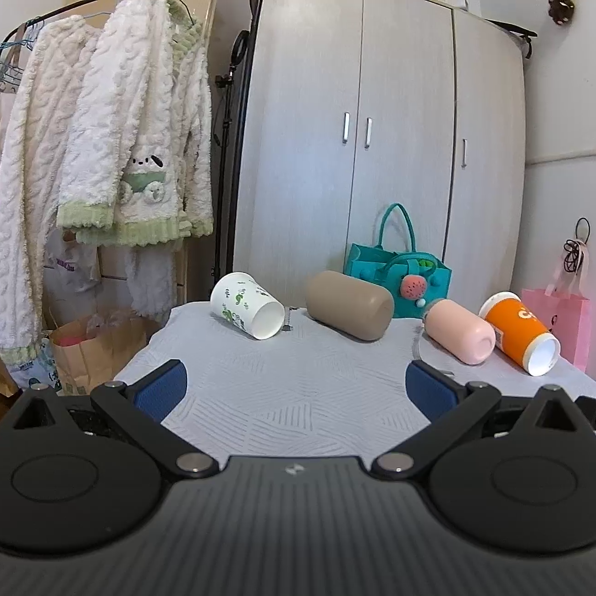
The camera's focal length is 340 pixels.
- If a robot asked for the rightmost of the white paper cup near <238, 299> and the orange paper cup near <523, 338> picked the white paper cup near <238, 299>, did it make a mistake?
- yes
- Suppose the frame were flipped horizontally; would the white paper cup near <238, 299> then be rightward of the orange paper cup near <523, 338>?
- yes
